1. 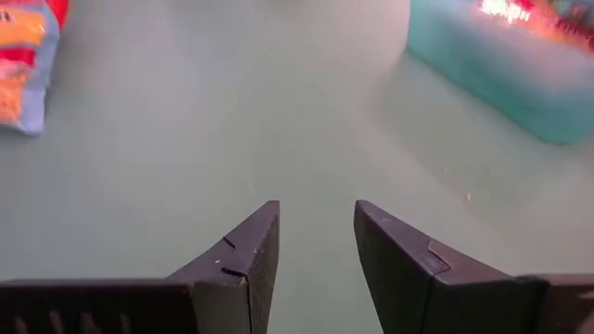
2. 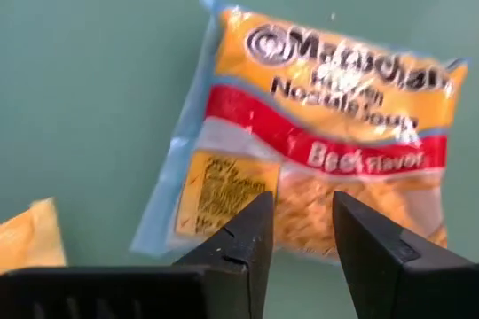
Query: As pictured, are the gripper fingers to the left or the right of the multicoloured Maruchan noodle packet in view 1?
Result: right
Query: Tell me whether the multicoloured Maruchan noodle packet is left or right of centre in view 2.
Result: right
